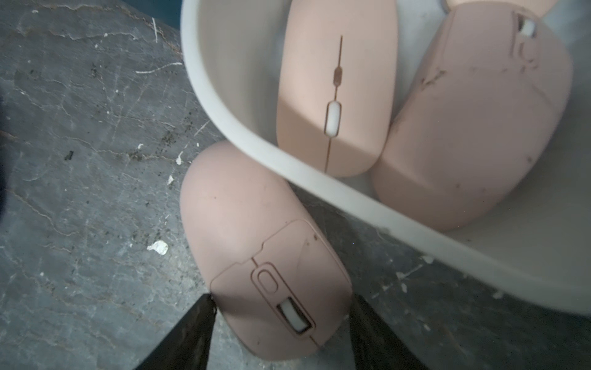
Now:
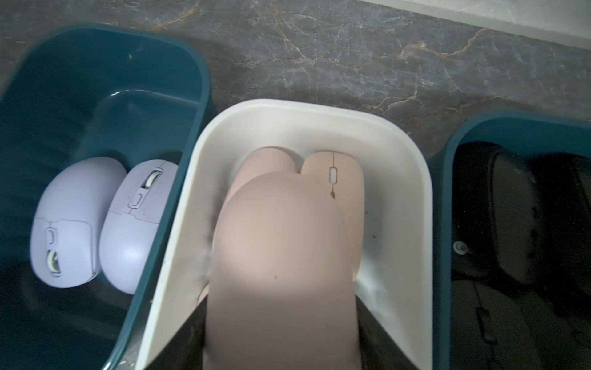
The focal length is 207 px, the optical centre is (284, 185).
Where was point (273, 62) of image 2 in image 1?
out of view
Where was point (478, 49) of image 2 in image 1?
out of view
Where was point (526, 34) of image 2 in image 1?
out of view
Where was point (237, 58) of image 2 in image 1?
out of view
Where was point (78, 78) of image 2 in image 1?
out of view
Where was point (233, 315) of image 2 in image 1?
moved
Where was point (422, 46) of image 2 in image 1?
out of view
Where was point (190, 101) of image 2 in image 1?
out of view
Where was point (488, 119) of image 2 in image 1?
out of view
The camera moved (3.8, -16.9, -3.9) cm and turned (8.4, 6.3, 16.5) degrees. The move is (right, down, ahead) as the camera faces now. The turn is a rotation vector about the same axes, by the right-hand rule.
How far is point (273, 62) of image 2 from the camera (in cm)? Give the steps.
Match in image 1: out of view, so can't triangulate
Depth by eye ~ 23.6 cm
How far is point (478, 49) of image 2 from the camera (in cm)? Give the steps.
Match in image 1: out of view, so can't triangulate
Depth by eye ~ 23.4 cm
